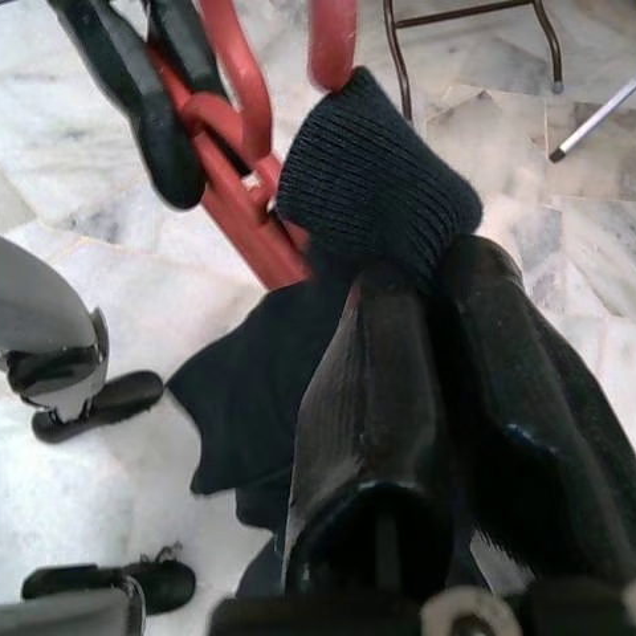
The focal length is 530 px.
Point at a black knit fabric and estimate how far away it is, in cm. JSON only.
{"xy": [372, 198], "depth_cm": 8.4}
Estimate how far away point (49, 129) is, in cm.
104.2
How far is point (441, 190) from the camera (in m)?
0.081
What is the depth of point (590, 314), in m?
1.093
